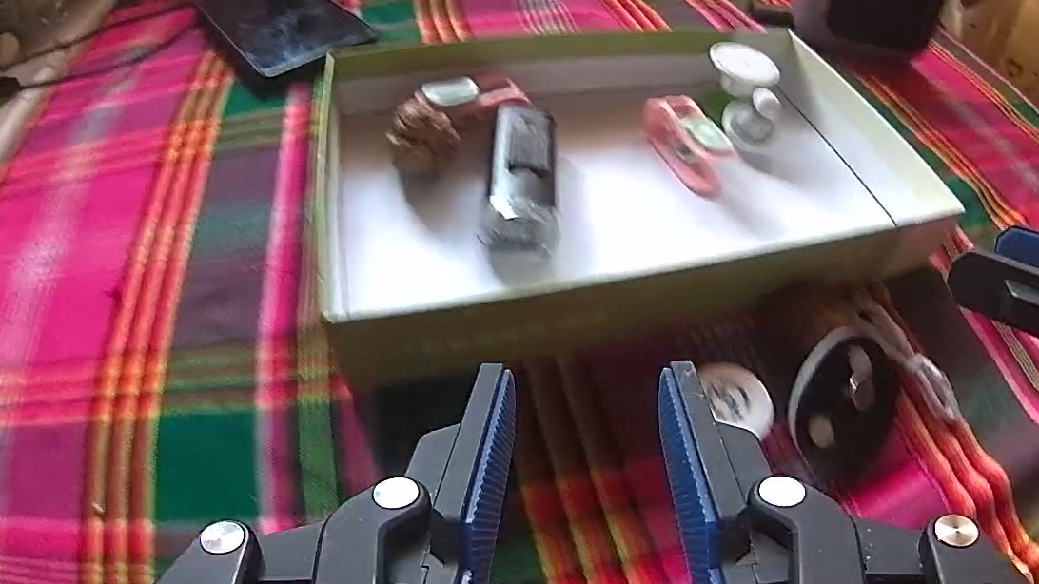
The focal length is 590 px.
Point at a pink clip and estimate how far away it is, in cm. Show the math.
Location: (677, 129)
Edge pixels: (653, 98), (720, 179)
Size in the image = √((720 - 653)² + (179 - 98)²) = 105 px
Physical size ≈ 4.7 cm
Depth = focal length · physical size / size in the image = 590 · 4.7 / 105 = 26.4 cm
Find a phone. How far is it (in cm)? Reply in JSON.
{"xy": [276, 26], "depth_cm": 30.5}
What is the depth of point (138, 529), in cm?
11.9
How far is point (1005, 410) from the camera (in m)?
0.183
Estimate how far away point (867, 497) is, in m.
0.157
